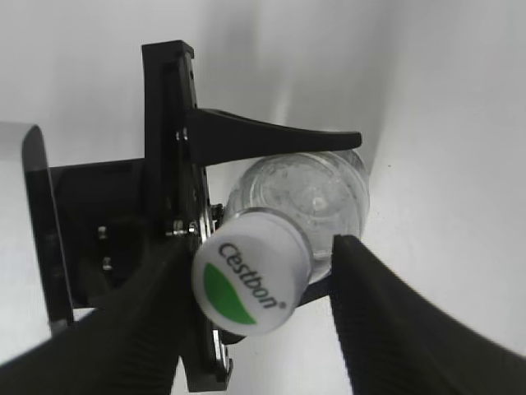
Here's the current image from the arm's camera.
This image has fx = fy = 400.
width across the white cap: 0.03 meters
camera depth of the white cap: 0.11 meters
